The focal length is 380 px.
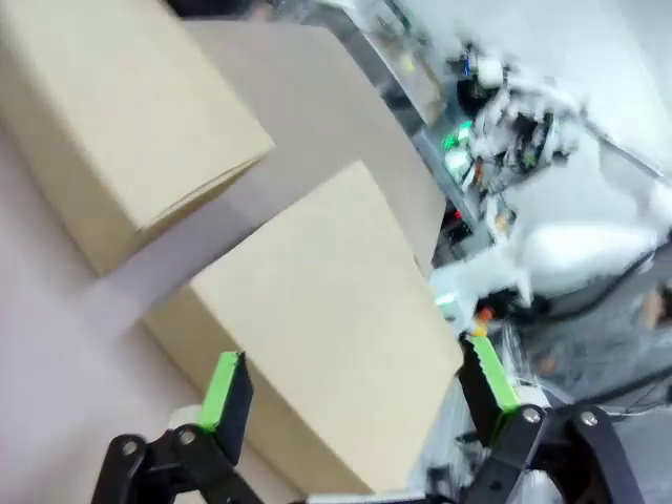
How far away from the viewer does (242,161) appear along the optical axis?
30.0cm

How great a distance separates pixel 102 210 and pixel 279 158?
0.32 meters

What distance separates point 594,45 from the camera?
2364mm

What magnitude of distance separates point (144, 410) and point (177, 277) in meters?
0.12

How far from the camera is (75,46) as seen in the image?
0.652ft

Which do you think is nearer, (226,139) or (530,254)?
(226,139)

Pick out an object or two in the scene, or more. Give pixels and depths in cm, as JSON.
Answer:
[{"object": "tan cardboard box", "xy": [316, 348], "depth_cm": 28.3}]

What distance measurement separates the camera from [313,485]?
0.30 meters

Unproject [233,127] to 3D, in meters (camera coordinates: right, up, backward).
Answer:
(-0.088, 0.111, -0.306)

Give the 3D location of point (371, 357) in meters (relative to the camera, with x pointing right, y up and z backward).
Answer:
(0.031, -0.089, -0.329)

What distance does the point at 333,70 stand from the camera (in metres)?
0.80

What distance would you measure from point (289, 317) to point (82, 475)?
0.631ft

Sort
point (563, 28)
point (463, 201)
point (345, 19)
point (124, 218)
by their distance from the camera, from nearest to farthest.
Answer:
point (124, 218) < point (345, 19) < point (463, 201) < point (563, 28)

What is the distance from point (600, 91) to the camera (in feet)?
8.40

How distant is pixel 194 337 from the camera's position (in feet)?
0.82

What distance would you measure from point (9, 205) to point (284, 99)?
45.7cm

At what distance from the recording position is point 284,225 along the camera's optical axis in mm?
307

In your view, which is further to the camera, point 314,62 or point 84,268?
point 314,62
